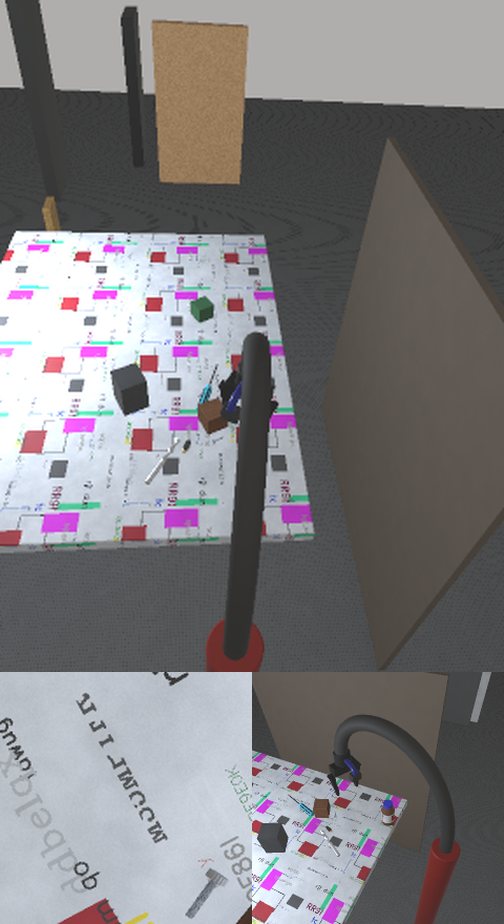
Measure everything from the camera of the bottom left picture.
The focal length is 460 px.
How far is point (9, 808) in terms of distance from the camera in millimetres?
199

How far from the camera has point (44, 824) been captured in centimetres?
20.2

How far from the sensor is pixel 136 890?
212 millimetres

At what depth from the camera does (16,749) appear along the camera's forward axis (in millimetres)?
196
